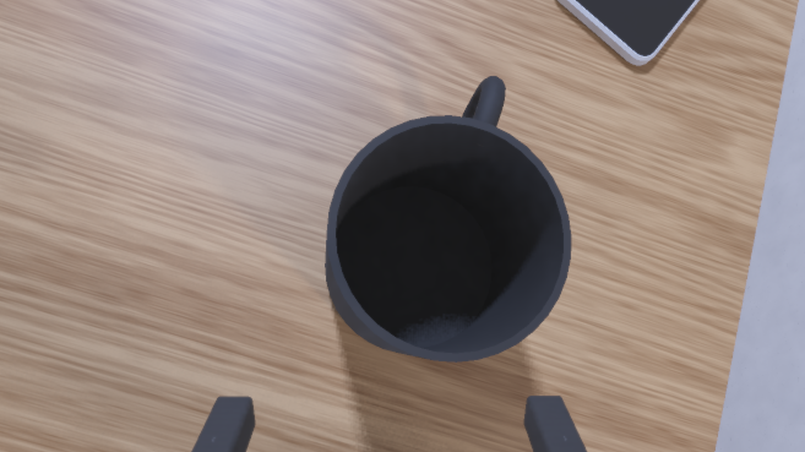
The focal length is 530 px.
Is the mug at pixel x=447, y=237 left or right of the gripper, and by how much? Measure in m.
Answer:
0.029 metres right.
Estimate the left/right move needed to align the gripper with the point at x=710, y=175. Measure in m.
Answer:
0.182 metres right, approximately.
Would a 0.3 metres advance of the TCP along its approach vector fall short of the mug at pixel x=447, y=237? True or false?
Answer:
false
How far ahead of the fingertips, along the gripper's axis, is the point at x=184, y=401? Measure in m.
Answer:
Something like 0.087 metres.
